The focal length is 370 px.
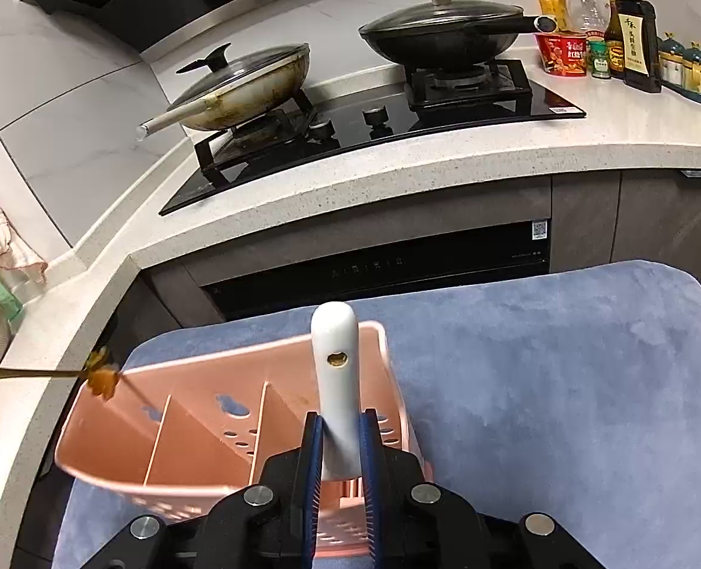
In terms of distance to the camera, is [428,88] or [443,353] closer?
[443,353]

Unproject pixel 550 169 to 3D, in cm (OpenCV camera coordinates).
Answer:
(26.1, -15.8, 42.1)

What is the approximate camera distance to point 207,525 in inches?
2.42

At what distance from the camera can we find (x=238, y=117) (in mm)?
638

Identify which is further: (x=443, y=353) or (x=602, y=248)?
(x=602, y=248)

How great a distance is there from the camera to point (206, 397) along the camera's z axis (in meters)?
0.177

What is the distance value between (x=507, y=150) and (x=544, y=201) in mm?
104

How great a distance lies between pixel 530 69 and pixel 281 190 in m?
0.736

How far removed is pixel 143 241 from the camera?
0.577m

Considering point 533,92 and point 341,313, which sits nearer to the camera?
point 341,313

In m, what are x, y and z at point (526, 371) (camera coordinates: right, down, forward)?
(0.136, 0.063, 0.257)

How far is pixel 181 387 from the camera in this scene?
17.3 cm

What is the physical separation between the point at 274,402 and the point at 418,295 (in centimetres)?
21.5

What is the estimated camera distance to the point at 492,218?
1.634ft

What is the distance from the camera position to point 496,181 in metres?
0.457

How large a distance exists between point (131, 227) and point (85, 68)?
1.476 feet

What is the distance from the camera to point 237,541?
58mm

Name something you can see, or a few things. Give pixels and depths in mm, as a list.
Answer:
- pink utensil holder [220,439]: 201 mm
- blue towel [549,409]: 228 mm
